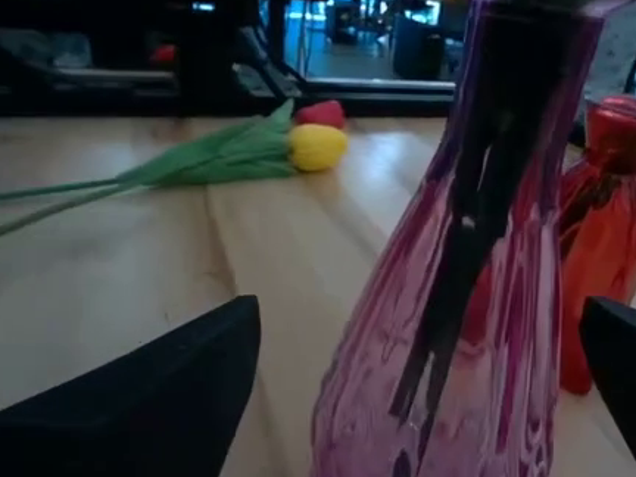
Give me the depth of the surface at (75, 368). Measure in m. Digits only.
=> 0.184
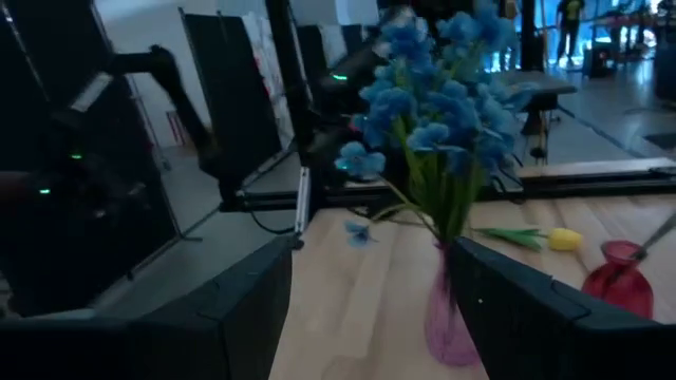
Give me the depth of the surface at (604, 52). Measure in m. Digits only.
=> 4.432
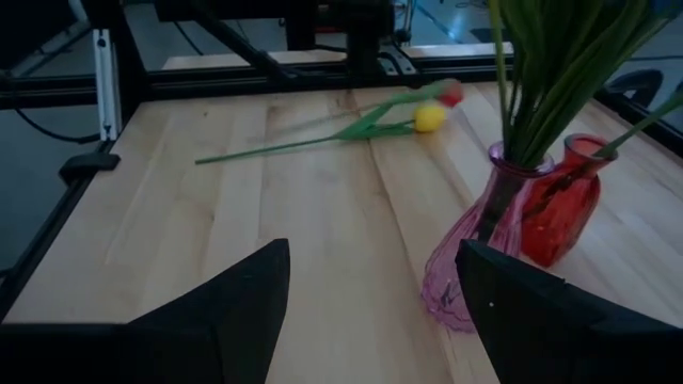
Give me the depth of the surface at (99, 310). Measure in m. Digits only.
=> 0.273
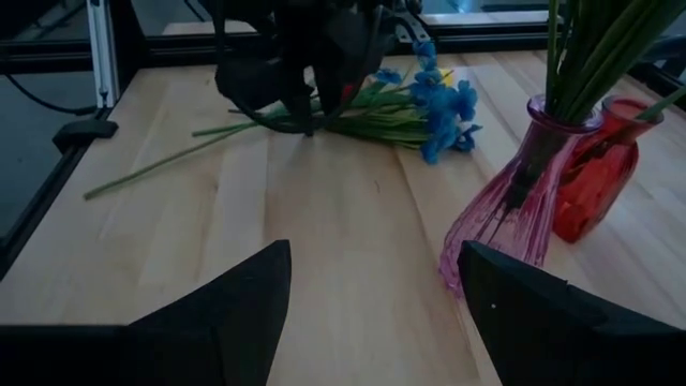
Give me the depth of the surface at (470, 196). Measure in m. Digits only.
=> 0.325
